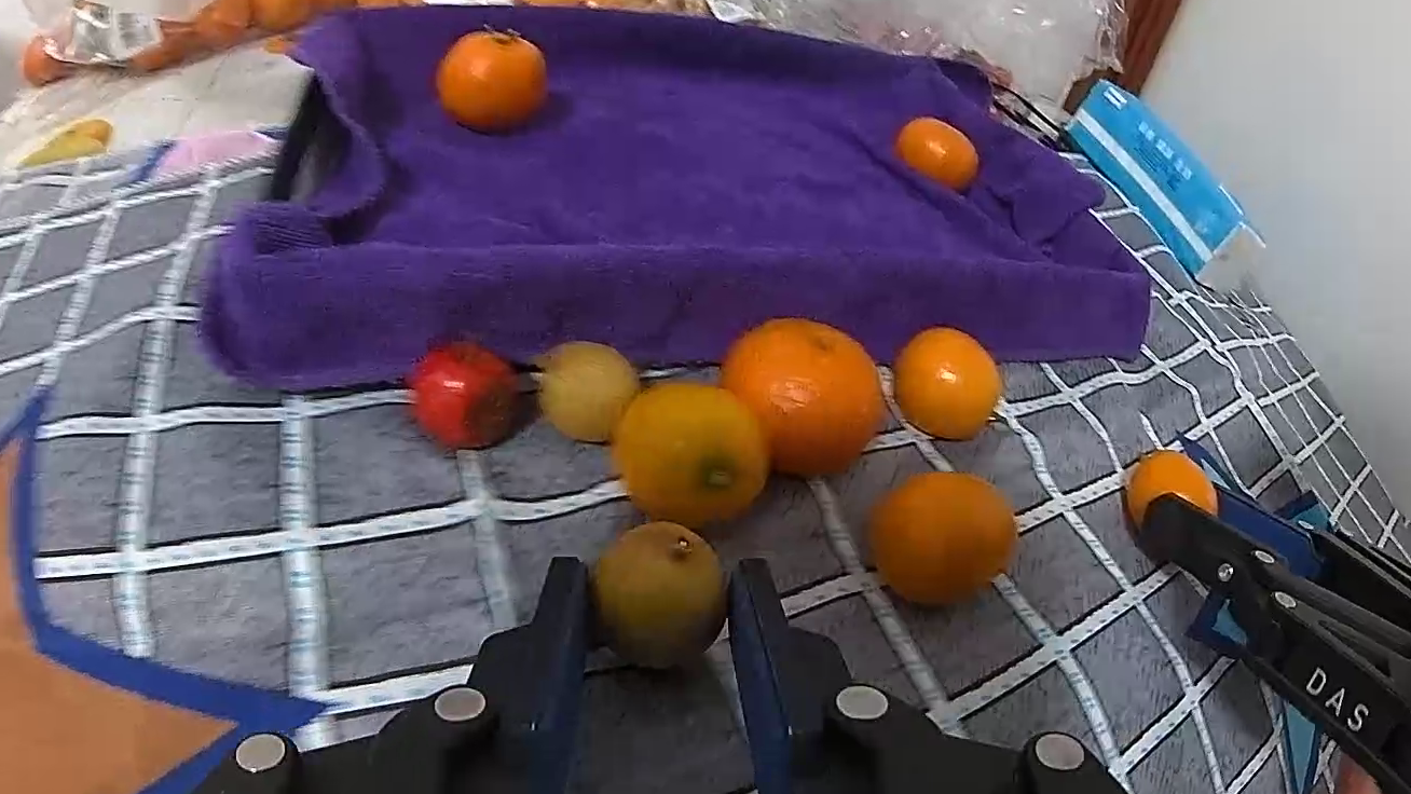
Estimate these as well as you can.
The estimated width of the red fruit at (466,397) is 1.1 inches.
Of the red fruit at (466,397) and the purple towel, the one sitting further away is the purple towel.
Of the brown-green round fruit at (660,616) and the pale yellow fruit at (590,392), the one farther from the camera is the pale yellow fruit.
